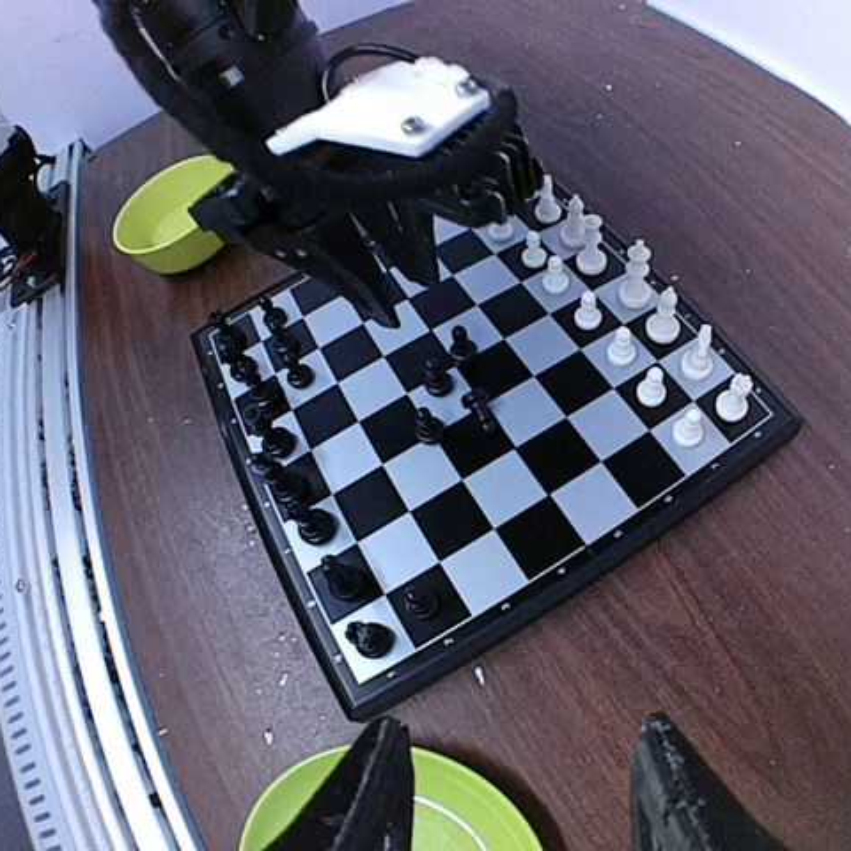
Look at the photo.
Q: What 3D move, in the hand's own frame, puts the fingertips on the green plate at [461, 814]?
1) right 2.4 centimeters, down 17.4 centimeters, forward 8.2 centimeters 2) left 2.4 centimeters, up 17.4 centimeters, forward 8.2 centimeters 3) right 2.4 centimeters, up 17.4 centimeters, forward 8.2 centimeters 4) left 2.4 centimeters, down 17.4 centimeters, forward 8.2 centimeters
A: 4
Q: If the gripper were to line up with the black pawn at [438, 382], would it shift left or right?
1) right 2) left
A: 2
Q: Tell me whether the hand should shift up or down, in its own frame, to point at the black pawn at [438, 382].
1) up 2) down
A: 2
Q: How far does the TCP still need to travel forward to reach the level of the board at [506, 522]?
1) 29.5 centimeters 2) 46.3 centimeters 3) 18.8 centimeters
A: 3
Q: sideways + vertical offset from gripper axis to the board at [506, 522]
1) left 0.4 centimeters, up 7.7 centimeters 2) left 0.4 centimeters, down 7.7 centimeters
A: 2
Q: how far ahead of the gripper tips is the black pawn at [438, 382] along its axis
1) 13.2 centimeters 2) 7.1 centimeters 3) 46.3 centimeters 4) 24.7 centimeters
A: 4
